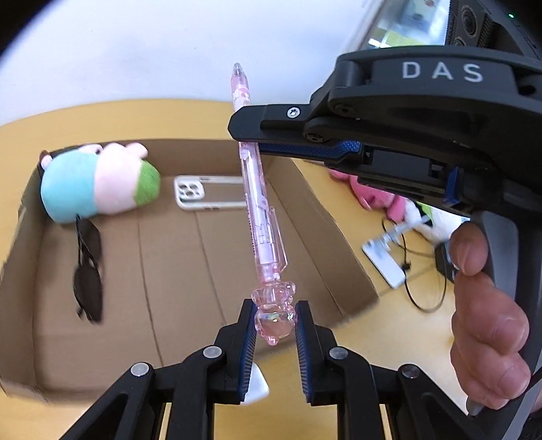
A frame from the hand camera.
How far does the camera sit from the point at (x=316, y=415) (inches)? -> 8.4 inches
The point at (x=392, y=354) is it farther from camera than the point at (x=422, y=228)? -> no
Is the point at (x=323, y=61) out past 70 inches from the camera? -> no
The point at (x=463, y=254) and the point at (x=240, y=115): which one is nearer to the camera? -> the point at (x=463, y=254)
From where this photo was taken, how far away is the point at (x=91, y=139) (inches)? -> 16.8 inches
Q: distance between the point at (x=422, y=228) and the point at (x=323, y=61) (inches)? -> 28.6 inches
